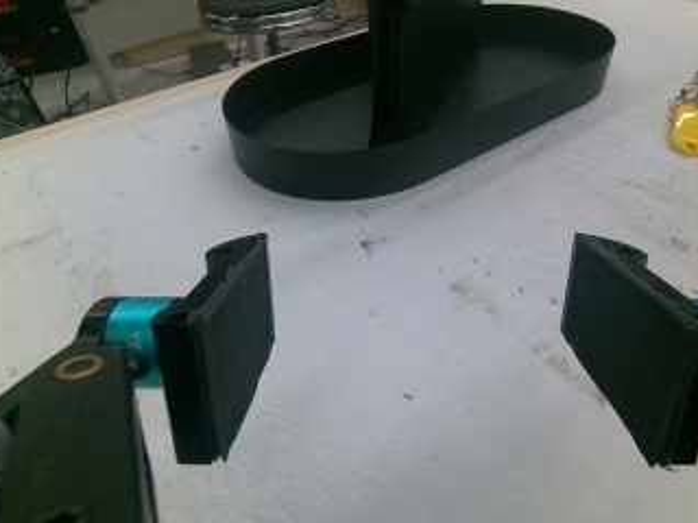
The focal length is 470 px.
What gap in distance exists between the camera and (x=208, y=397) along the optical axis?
77 millimetres

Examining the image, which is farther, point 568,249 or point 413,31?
point 413,31

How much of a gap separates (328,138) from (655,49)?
29.9 cm

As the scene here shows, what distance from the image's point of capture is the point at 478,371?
169 mm

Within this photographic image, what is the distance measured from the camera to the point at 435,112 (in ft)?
1.03

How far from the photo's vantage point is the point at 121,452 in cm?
5.4

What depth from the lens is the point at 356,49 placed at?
36.3cm

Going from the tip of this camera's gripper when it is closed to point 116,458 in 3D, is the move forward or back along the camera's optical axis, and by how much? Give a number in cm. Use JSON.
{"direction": "back", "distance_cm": 5.8}

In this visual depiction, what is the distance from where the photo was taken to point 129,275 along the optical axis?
227mm

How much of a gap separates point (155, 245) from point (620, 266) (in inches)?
8.45

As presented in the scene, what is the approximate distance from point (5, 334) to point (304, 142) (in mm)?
187

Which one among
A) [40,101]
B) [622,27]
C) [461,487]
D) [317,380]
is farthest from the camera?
[40,101]

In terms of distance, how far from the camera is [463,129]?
0.26m

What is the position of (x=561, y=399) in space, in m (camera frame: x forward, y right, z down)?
(0.158, 0.073, 0.048)

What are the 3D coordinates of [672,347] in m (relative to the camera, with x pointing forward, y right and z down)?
(0.071, 0.051, 0.014)

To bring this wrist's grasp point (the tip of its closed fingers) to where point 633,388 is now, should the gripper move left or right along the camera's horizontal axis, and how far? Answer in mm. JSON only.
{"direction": "right", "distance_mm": 34}

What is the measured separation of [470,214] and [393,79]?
0.08 metres

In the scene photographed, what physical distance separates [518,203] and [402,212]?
0.198 ft

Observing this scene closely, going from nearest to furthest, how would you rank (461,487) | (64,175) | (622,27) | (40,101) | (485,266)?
1. (461,487)
2. (485,266)
3. (64,175)
4. (622,27)
5. (40,101)

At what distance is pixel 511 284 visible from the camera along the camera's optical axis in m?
0.20

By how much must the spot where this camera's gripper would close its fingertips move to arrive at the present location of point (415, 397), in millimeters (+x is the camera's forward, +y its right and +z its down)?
(52, 6, 41)

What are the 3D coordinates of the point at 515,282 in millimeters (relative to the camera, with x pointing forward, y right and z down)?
(200, 72, 9)

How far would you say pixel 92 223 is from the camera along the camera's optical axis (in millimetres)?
261

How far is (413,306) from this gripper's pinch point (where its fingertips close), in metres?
0.09

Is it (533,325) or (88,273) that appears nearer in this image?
(533,325)

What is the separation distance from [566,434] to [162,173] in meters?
0.26

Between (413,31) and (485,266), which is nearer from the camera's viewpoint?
(485,266)
